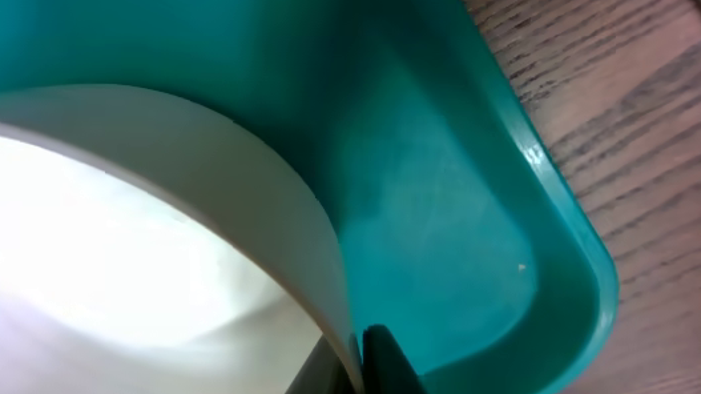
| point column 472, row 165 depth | 4 inches |
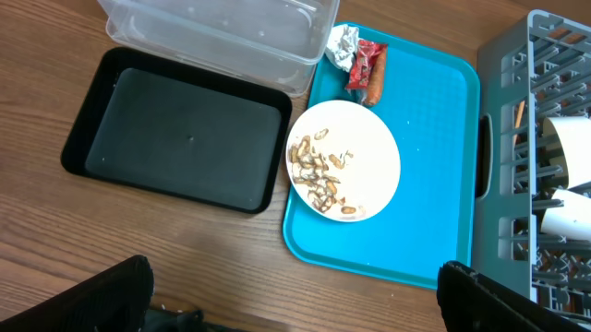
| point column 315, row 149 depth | 18 inches |
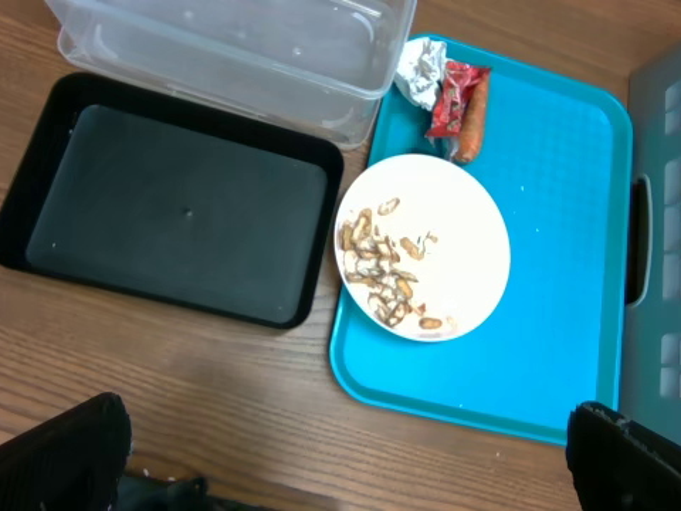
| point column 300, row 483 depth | 16 inches |
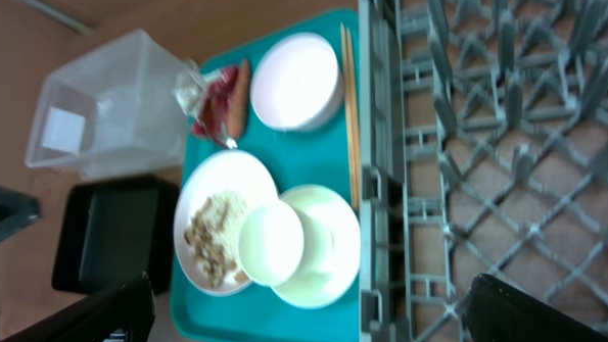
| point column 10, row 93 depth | 31 inches |
